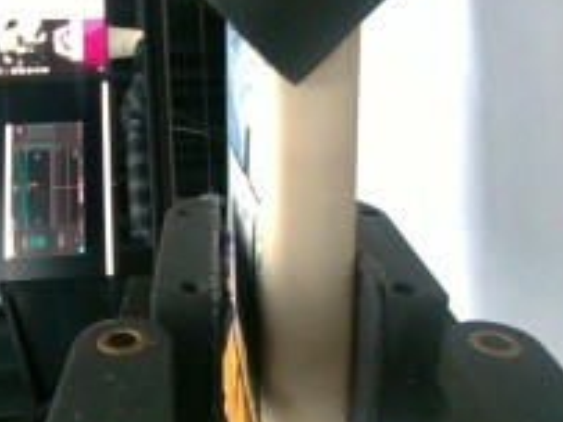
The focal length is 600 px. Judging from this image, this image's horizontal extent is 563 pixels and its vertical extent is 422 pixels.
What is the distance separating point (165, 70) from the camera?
1209 millimetres

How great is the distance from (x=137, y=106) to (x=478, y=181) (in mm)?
1110

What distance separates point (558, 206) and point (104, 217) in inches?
59.63

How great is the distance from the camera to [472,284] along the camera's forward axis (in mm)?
227

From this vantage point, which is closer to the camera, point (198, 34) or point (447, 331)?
point (447, 331)

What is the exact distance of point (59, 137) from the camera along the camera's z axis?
161.6 cm

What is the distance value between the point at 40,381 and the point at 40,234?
392mm

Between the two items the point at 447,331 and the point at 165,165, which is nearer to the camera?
the point at 447,331

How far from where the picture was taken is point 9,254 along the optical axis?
155.4cm

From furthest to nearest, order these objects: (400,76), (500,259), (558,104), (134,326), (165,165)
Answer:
(165,165)
(400,76)
(500,259)
(558,104)
(134,326)

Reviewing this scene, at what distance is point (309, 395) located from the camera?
0.086 meters

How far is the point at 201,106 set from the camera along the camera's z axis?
1.917m

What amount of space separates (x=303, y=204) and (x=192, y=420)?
32 mm

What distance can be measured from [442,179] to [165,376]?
19.7 cm

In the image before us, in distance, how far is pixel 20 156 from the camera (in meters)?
1.599

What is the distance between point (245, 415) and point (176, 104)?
1.891 m

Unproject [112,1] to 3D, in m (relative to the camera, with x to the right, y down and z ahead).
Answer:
(-0.494, -0.611, 1.708)

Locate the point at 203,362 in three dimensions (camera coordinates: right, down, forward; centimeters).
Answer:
(-1.0, 2.0, 7.7)

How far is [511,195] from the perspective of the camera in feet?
0.666

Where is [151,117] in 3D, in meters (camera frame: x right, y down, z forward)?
(-0.265, -0.188, 1.195)

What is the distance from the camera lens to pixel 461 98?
22.7 centimetres

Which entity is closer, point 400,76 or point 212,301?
point 212,301

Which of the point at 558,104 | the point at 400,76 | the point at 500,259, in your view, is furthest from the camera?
the point at 400,76
